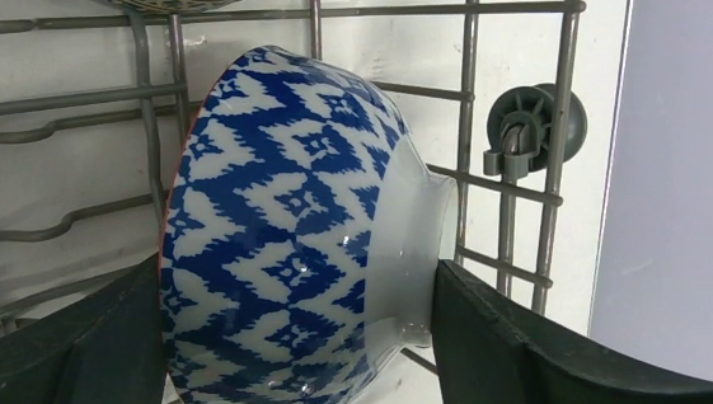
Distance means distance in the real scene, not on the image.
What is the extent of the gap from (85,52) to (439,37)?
16.4cm

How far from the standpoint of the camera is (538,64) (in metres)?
0.328

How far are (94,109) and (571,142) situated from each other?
0.505 feet

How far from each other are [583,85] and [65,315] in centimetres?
35.5

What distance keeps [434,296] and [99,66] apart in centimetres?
11.8

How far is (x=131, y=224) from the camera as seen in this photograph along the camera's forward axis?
180 millimetres

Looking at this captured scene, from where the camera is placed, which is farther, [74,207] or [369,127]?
[74,207]

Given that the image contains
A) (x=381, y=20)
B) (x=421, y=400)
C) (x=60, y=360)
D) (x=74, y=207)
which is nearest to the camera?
(x=60, y=360)

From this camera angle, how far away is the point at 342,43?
0.739 feet

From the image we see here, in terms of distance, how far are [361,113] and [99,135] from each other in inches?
3.52

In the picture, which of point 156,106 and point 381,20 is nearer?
point 156,106

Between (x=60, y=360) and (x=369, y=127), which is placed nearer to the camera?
(x=60, y=360)

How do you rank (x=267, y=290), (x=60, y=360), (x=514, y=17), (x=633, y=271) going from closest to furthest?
(x=60, y=360)
(x=267, y=290)
(x=514, y=17)
(x=633, y=271)

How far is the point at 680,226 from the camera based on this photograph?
1.533 ft

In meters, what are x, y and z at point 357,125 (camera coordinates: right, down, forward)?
(0.000, -0.017, 0.125)

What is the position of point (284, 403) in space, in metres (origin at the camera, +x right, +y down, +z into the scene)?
(-0.017, 0.046, 0.125)

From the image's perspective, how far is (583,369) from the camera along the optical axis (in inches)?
2.92

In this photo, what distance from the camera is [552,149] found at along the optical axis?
176mm

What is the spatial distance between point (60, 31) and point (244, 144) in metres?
0.082

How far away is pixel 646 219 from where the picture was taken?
1.592ft

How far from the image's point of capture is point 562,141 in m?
0.175

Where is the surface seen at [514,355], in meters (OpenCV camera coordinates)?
(0.023, 0.023, 0.084)

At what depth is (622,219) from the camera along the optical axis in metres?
0.500
